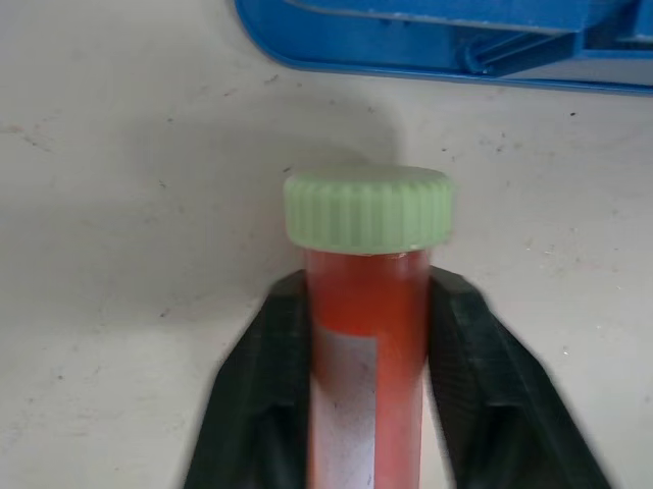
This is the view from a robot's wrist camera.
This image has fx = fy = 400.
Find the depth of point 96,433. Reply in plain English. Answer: That's 0.116 meters.
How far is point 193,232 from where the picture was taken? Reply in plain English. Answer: Roughly 0.102 meters from the viewpoint.
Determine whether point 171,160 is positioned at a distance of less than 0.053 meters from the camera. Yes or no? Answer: no
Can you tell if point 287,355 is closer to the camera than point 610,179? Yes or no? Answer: yes
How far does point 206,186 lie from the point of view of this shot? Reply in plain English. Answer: 0.099 meters from the camera.
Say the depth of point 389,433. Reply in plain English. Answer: I'd estimate 0.091 meters.
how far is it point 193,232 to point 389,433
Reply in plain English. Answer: Close to 0.067 meters.
